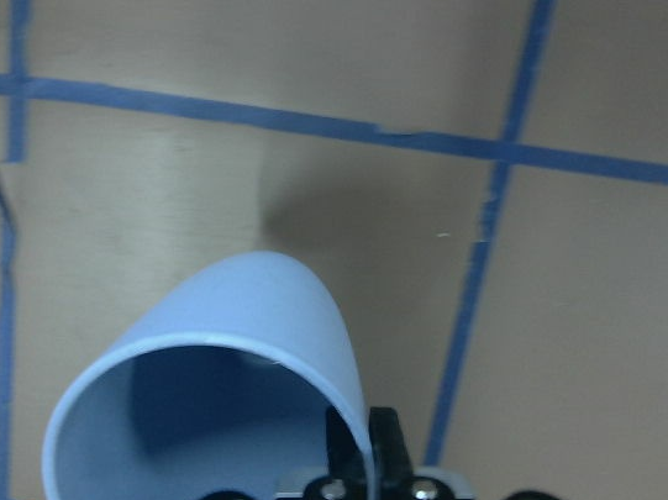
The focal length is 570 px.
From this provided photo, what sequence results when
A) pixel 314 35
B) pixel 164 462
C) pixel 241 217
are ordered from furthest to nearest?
1. pixel 241 217
2. pixel 314 35
3. pixel 164 462

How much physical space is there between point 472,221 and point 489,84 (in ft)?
0.226

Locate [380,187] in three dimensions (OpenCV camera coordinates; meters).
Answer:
(0.024, -0.032, 0.293)

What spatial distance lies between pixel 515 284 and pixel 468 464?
109 mm

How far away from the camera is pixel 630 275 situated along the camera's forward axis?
1.012 feet

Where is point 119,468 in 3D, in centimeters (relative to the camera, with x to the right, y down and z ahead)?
(-6.1, 6.2, 16.1)

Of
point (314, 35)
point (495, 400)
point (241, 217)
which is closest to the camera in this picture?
point (314, 35)

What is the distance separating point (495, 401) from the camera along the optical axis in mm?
324

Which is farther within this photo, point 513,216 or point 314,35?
point 513,216

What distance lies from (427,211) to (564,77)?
0.093 meters

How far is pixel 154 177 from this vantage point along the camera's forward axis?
11.36 inches

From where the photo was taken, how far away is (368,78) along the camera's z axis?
0.280 m

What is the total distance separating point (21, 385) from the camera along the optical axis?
313 mm

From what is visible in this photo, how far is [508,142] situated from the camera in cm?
29.0

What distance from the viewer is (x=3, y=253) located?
0.296 metres

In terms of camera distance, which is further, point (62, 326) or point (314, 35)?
point (62, 326)

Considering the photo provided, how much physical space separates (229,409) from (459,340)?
14.8 centimetres

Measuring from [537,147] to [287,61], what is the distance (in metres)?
0.133

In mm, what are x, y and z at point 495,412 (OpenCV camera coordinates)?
(90, 91, 325)

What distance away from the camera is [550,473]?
1.100ft

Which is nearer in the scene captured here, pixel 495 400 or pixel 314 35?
pixel 314 35

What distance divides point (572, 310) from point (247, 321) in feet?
0.751

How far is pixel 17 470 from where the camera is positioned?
32.6 cm
